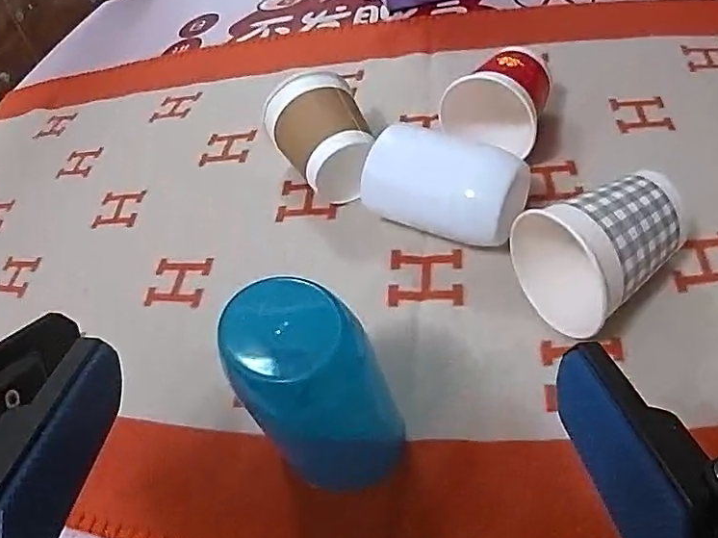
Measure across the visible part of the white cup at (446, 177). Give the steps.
Actual span ≈ 6.2 cm
Opposite edges: (430, 233), (458, 138)
Span in pixels = √((458 - 430)² + (233 - 138)²) = 99 px
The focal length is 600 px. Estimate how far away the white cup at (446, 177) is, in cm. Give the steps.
Depth = focal length × actual span / span in pixels = 600 × 6.2 / 99 = 37.6 cm
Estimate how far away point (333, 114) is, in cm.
42.3
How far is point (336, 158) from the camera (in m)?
0.402
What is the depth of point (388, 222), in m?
0.411
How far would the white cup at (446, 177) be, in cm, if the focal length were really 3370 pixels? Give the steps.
Depth = focal length × actual span / span in pixels = 3370 × 6.2 / 99 = 211.1 cm
